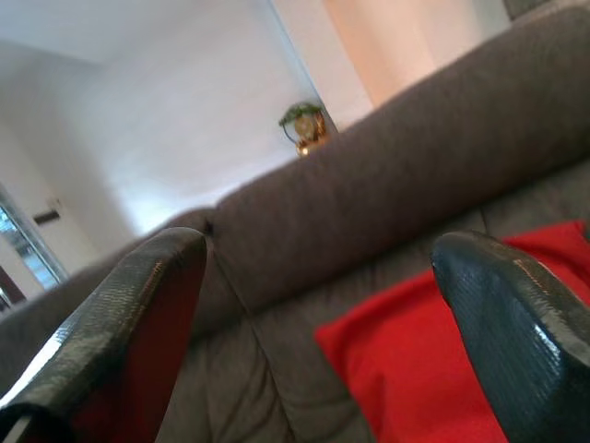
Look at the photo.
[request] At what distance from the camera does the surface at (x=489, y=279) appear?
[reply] about 7.3 centimeters
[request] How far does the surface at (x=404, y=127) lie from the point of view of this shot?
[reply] about 54.7 centimeters
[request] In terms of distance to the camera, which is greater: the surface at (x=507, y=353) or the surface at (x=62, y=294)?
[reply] the surface at (x=62, y=294)
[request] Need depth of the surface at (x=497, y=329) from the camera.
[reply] about 7.2 centimeters
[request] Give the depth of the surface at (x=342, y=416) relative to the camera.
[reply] about 60.2 centimeters
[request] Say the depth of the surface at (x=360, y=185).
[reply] about 55.8 centimeters
